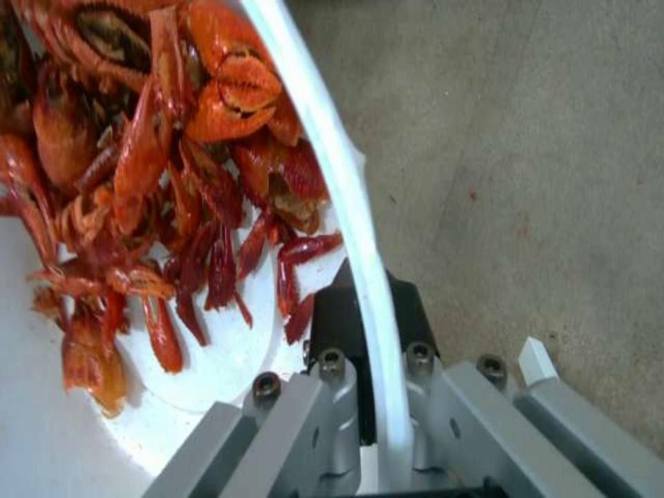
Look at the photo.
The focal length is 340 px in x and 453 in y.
Prompt: Report the depth value at the point at (x=523, y=361). Give it in meters.
Response: It's 0.676 m away.

Prompt: what is distance of the point at (x=172, y=114) to the camera
Give it in meters.
Response: Close to 0.141 m.

Prompt: Estimate the distance from the camera to the point at (x=582, y=198). Give it in meters.
Response: About 0.626 m.

Prompt: How far back from the lens is the point at (x=613, y=407), in meters?
Response: Maybe 0.680 m.

Prompt: i need the depth for the point at (x=420, y=92)
Give it in meters.
Response: Maybe 0.642 m.

